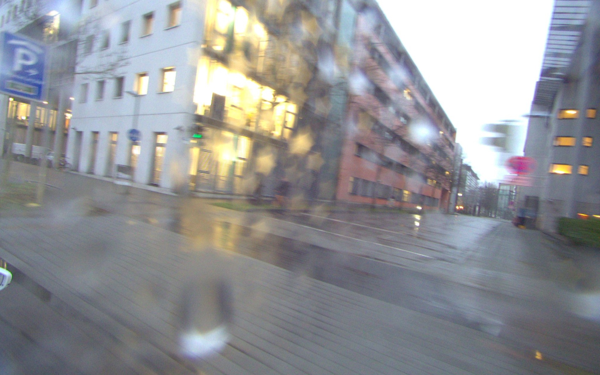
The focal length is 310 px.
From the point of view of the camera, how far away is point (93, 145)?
73.2ft

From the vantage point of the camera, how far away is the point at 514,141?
19.7 ft

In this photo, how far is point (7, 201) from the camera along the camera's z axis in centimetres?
870

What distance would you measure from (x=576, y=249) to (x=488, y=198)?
826 cm

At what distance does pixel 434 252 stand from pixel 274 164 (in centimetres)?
1445

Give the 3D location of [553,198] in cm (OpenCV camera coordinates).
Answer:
(2782, 26, 3400)

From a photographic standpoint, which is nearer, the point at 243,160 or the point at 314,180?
the point at 243,160

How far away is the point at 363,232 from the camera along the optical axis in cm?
1221

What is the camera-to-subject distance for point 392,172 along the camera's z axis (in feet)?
141

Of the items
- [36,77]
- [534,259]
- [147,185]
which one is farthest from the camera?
[147,185]

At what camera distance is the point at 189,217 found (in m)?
10.3

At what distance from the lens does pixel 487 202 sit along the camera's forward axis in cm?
1044

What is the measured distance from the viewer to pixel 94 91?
22.0 meters

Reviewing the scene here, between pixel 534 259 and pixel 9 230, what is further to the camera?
pixel 534 259

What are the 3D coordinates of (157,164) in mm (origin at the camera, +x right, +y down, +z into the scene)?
(-8319, -1720, 17811)

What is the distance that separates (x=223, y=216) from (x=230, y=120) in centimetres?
906

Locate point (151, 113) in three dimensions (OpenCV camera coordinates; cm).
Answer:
(-861, -454, 1772)

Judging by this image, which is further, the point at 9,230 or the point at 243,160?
the point at 243,160

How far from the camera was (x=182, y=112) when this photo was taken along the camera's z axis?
1605 centimetres

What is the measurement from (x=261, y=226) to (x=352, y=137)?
2350 centimetres

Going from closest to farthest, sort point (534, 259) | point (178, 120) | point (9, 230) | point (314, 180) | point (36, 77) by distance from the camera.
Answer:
point (9, 230)
point (36, 77)
point (534, 259)
point (178, 120)
point (314, 180)

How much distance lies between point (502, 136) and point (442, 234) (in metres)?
10.7

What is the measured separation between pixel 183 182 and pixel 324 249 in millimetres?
6617
